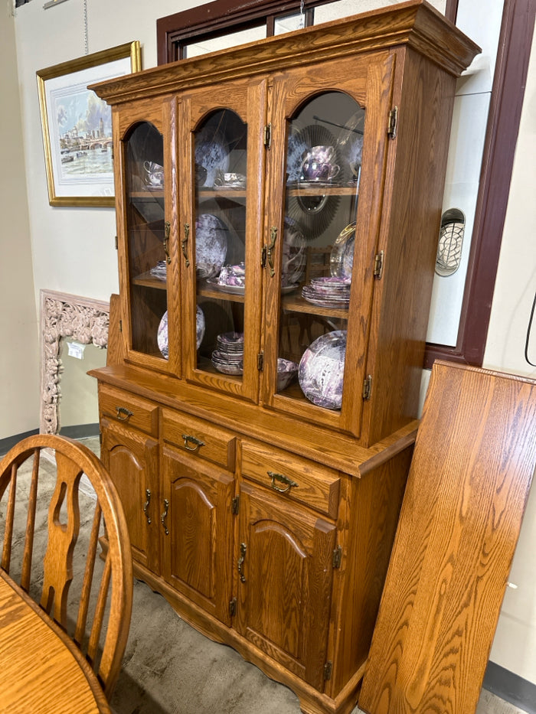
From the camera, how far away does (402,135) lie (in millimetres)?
1137

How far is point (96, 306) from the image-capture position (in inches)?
99.4

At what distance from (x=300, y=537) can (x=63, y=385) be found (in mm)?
1950

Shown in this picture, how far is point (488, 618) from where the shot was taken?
1293 millimetres

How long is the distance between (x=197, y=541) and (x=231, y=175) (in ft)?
3.85

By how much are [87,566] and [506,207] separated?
1280mm

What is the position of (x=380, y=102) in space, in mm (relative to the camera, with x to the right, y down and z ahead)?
(253, -572, 1125)

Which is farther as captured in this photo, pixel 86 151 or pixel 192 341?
pixel 86 151

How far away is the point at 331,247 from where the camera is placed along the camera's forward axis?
1.35 m

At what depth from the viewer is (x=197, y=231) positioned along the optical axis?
1.61 meters

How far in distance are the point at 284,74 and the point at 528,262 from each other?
0.79 meters

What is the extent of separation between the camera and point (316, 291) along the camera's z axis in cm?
138

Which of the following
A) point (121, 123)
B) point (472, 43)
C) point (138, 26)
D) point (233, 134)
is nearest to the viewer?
point (472, 43)

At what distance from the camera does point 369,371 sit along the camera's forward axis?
1260 millimetres

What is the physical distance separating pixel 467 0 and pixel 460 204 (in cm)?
50

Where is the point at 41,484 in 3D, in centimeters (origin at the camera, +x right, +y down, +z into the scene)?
(-124, 70, 275)

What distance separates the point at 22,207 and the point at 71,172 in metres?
0.52

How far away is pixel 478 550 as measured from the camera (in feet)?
4.33

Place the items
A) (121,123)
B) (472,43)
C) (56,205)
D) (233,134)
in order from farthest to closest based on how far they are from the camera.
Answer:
(56,205) → (121,123) → (233,134) → (472,43)

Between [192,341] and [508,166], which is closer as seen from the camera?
[508,166]

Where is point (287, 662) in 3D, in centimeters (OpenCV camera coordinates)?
(6, 91, 149)

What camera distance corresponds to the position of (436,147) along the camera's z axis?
4.22 feet

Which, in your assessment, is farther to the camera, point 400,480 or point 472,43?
point 400,480
